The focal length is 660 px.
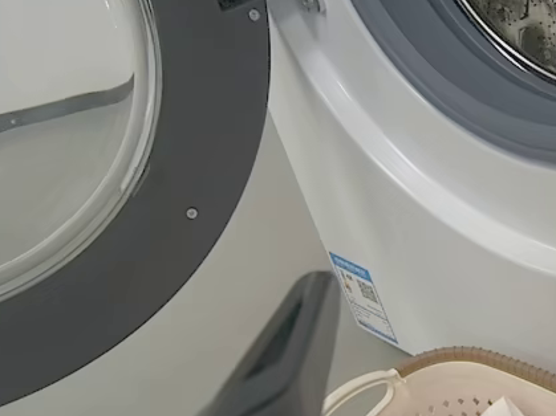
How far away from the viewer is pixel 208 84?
511 millimetres

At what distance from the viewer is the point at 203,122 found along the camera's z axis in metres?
0.517

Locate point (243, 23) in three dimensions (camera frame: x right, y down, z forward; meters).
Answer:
(-0.023, -0.135, 0.505)

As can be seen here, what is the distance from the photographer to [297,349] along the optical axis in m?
0.088

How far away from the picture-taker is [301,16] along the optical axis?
0.530 meters

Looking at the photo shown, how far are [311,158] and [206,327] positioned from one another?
1.127 ft

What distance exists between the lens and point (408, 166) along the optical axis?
511mm

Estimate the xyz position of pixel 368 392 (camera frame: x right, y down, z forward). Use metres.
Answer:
(0.070, 0.147, 0.512)

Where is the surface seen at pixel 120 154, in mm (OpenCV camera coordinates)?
(-107, -37, 502)

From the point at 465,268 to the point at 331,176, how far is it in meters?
0.161

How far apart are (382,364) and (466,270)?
25.2 centimetres

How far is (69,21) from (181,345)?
49.6cm

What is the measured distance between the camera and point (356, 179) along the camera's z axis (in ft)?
1.860

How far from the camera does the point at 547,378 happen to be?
17.42 inches

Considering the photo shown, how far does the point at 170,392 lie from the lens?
2.657 feet

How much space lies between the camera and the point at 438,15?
0.487 m
